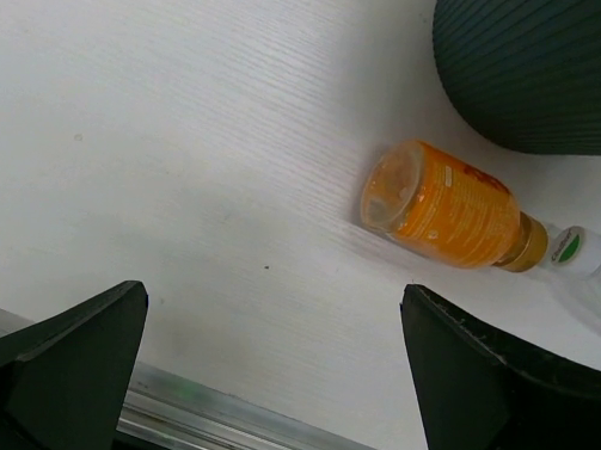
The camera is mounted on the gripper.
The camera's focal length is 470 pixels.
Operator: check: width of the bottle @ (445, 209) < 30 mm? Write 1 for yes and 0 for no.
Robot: 0
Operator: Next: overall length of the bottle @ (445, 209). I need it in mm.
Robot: 124
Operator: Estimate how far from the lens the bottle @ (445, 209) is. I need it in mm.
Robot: 258
